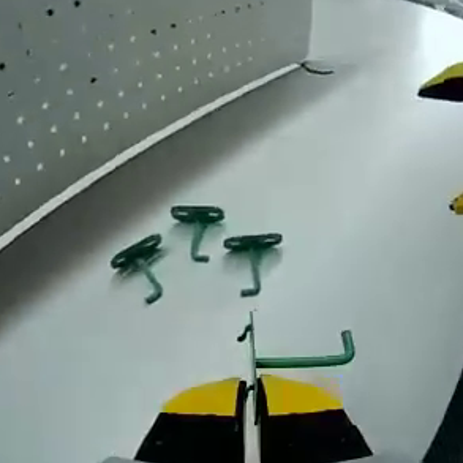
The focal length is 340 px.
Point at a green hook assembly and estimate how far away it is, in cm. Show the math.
Position in the image: (138, 256)
Edges: (132, 244), (159, 298)
Size in pixels = sqrt((159 - 132)^2 + (298 - 244)^2) = 60 px
Actual size ≈ 4.5 cm
Depth = focal length * actual size / size in pixels = 340 * 4.5 / 60 = 25.5 cm
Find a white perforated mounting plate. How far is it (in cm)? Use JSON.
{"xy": [22, 0], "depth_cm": 17.1}
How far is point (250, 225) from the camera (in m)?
0.280
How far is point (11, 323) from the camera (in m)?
0.210
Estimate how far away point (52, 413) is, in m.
0.168
